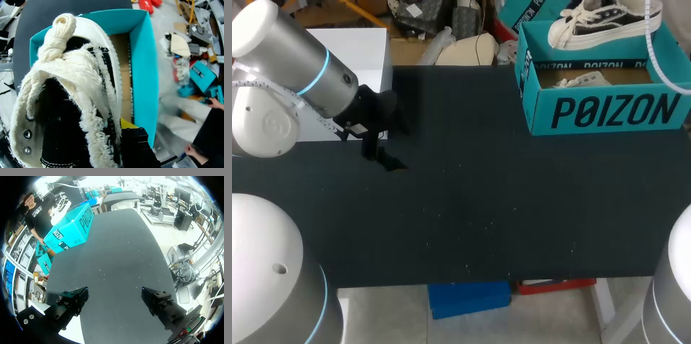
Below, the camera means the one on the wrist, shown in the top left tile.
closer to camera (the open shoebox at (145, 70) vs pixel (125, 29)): The open shoebox at (145, 70)
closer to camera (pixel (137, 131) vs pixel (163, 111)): Pixel (137, 131)
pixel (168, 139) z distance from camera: 88.1 cm
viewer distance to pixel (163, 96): 107.7 cm
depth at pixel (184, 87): 99.5 cm
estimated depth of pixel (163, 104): 101.7 cm
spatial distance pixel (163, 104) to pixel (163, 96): 12.5 cm
